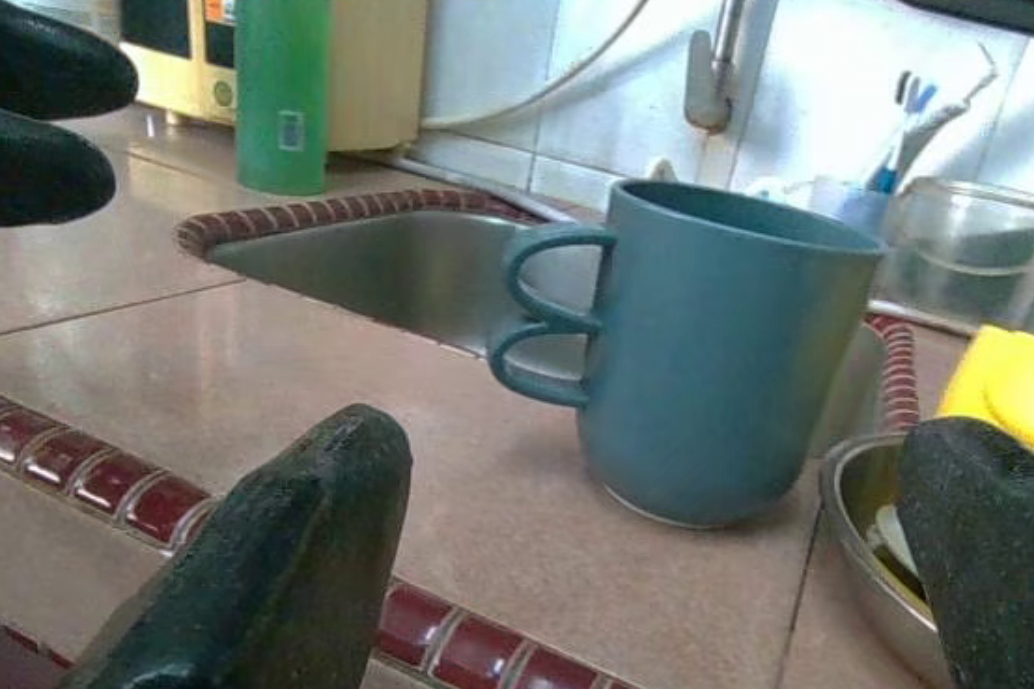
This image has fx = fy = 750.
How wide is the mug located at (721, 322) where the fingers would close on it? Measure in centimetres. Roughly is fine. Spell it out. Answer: Nine centimetres.
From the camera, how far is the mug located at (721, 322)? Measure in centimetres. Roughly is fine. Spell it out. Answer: Twenty centimetres.
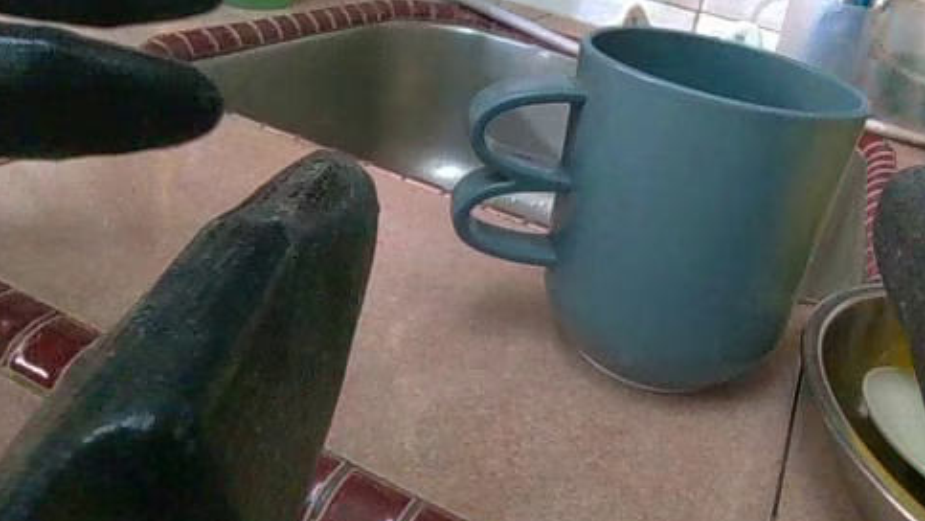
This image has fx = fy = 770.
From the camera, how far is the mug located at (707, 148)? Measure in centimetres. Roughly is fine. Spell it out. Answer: Nineteen centimetres.
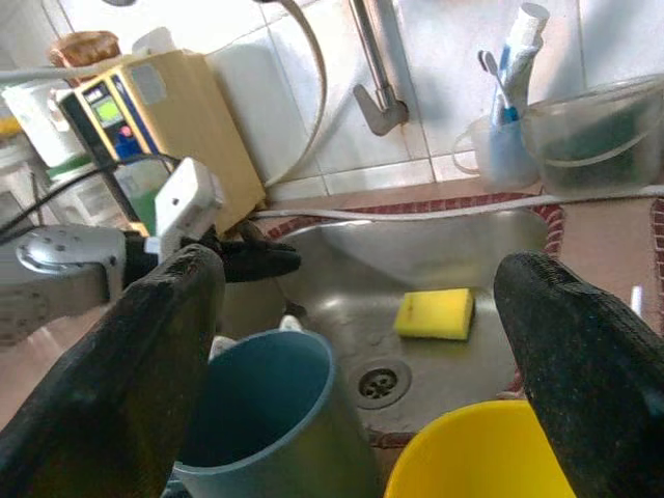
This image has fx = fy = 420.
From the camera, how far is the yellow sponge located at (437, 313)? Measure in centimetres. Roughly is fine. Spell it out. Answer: Fifty-five centimetres.
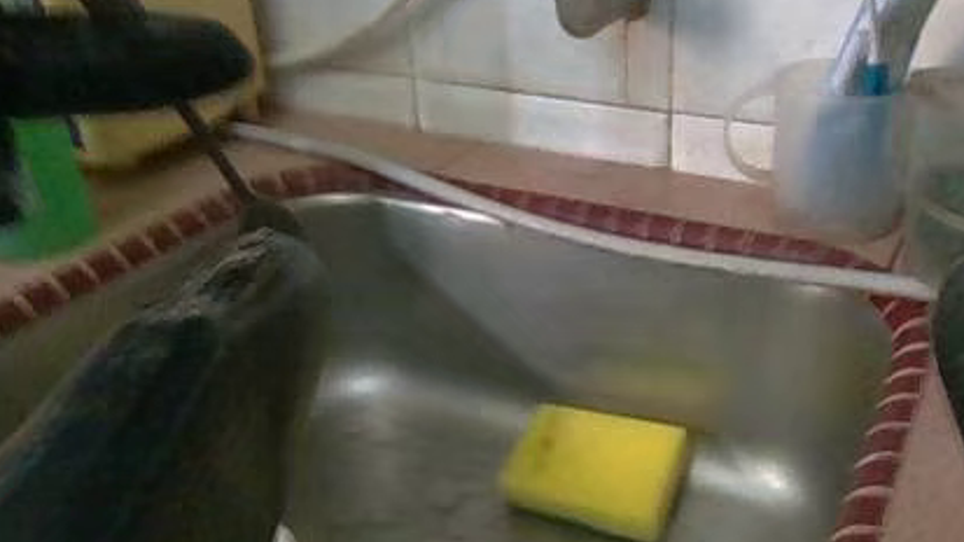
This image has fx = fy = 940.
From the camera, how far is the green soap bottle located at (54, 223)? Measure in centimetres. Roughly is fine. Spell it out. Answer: Fifty-one centimetres.
